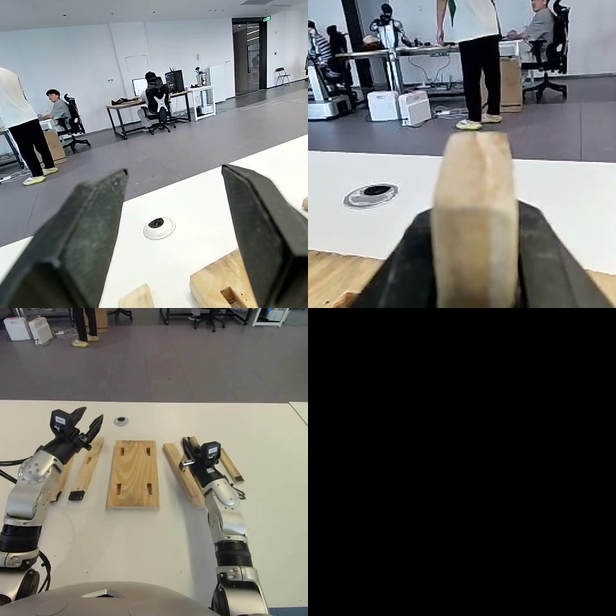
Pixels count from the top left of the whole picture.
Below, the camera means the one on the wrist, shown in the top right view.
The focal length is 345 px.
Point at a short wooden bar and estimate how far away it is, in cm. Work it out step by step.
Location: (475, 211)
Edges: (434, 274), (518, 273)
Span in pixels = √((518 − 434)² + (274 − 273)²) = 84 px
Real span ≈ 1.5 cm
Distance from the camera = focal length × real span / span in pixels = 345 × 1.5 / 84 = 6.2 cm
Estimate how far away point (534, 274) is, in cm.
6.2
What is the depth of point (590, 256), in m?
0.257
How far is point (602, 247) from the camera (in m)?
0.264
